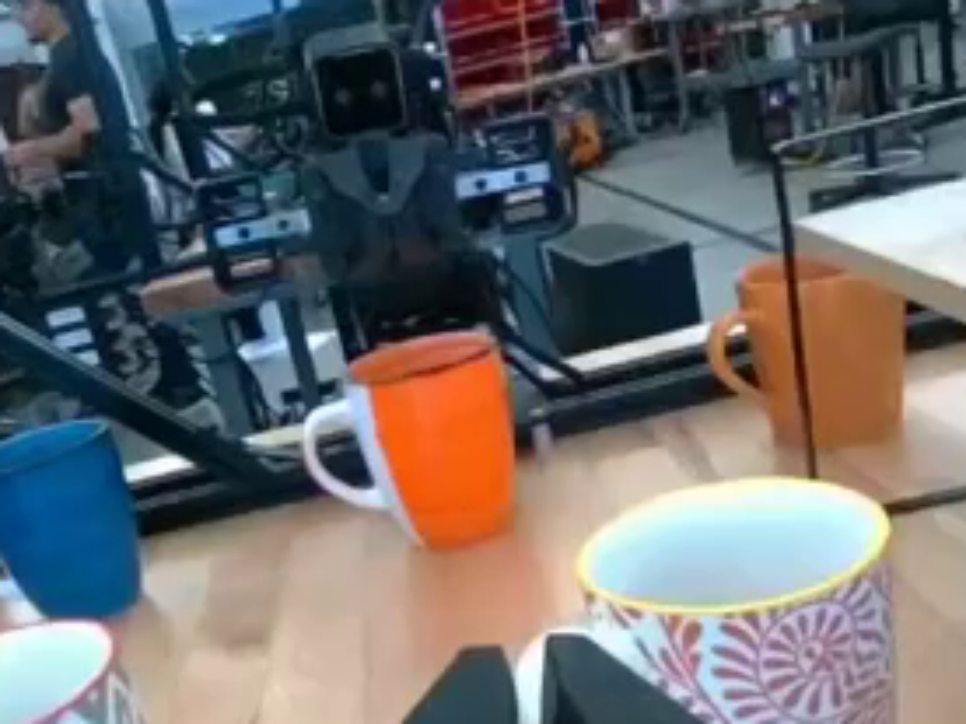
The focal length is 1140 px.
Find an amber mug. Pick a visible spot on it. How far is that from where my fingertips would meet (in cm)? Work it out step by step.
Where the fingertips would meet: pixel (511, 715), depth ≈ 10.9 cm
Amber mug: pixel (421, 410), depth ≈ 58.5 cm
Ahead = object depth − fingertip depth = 58.5 − 10.9 = 47.6 cm
Right of the fingertips ≈ 0.0 cm
Down from the fingertips ≈ -7.5 cm
Total distance = √(ahead² + right² + down²) = √(47.6² + 0.0² + (-7.5)²) = 48.2 cm
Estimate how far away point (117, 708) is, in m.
0.334
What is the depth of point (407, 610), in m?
0.572
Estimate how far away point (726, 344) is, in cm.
70.0
